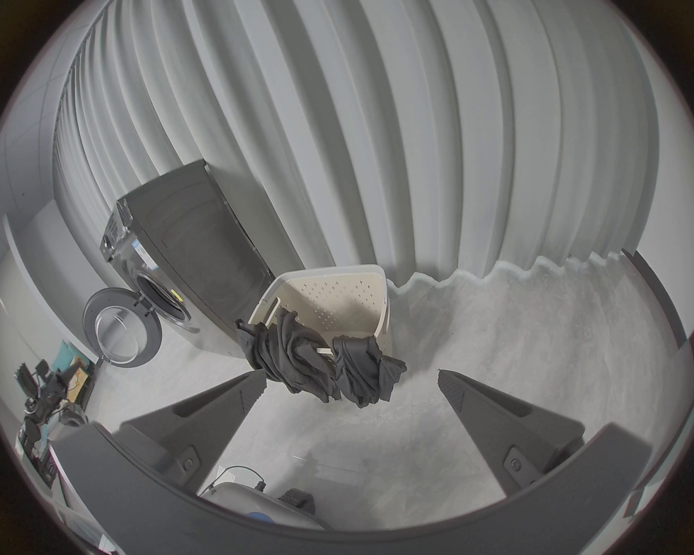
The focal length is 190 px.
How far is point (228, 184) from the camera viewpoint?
654 mm

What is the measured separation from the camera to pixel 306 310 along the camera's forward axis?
724mm

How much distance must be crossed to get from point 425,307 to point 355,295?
0.357 metres

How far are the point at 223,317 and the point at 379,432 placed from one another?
0.683 m

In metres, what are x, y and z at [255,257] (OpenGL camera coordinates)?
(-0.442, 0.095, -0.846)

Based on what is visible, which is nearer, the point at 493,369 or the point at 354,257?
the point at 493,369

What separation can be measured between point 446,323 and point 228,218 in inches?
39.65

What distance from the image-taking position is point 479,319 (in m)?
0.650

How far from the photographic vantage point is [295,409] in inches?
23.70

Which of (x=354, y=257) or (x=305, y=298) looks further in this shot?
(x=354, y=257)

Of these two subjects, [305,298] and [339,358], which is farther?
[305,298]

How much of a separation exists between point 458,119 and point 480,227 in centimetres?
40.5

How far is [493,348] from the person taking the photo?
1.790 ft

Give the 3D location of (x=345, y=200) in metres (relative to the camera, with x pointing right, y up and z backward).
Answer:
(-0.006, 0.281, -0.655)

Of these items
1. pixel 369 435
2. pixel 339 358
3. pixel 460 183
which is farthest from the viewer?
pixel 460 183

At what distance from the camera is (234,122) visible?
1.528 ft

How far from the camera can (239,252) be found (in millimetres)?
752

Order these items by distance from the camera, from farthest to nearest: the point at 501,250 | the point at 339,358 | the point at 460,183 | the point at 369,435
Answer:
the point at 501,250
the point at 460,183
the point at 369,435
the point at 339,358

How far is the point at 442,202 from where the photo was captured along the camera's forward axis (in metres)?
0.586

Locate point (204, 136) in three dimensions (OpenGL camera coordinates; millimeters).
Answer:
(-555, 551, -509)

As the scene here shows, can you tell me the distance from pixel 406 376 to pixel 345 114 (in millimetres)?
897

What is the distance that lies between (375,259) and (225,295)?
670mm

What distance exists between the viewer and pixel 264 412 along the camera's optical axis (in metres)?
0.616
